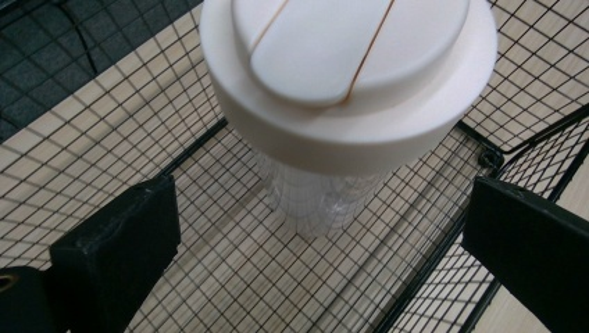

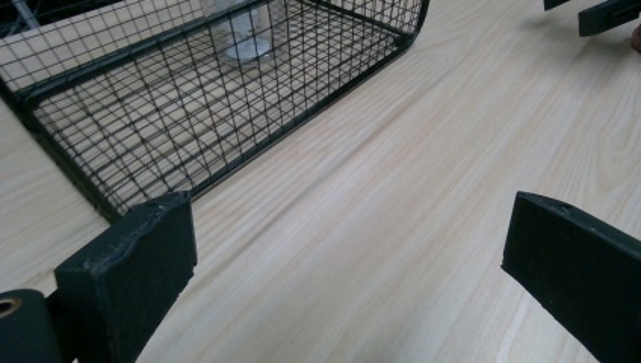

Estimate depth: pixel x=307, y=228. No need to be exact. 207 mm
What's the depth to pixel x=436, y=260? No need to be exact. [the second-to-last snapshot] 232 mm
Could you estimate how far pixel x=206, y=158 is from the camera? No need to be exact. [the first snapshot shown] 264 mm
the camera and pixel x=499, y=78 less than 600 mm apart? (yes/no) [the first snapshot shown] Yes
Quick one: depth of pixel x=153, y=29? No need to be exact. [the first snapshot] 1096 mm
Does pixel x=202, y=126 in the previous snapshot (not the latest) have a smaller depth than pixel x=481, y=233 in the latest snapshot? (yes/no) No
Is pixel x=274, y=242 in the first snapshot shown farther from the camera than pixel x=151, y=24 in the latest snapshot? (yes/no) No
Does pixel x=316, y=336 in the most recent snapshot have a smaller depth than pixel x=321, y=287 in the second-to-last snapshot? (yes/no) Yes
